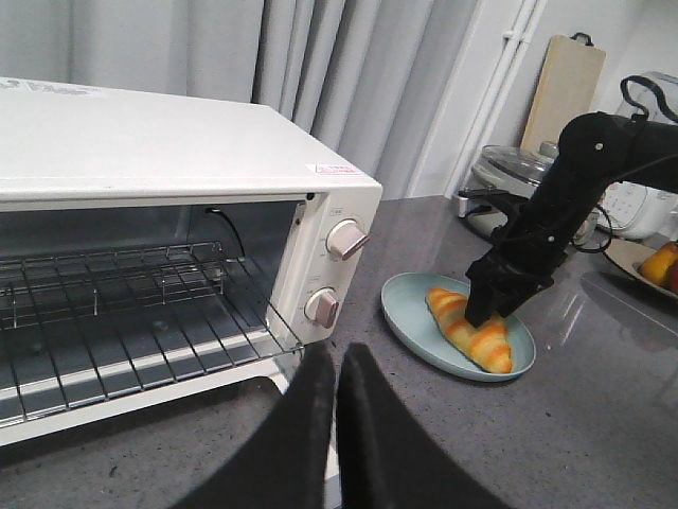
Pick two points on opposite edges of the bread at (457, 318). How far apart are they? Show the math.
True size ≈ 12.5 cm
Edge pixels: (427, 296), (510, 356)
Apparent size = √((510 - 427)² + (356 - 296)²) = 102 px
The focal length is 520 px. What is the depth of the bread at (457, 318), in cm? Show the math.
Depth = focal length · true size / apparent size = 520 · 12.5 / 102 = 63.7 cm
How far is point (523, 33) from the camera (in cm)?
98.9
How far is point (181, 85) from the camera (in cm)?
57.6
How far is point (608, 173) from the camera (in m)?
0.469
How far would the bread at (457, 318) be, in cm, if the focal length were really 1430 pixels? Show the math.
Depth = focal length · true size / apparent size = 1430 · 12.5 / 102 = 175.2 cm
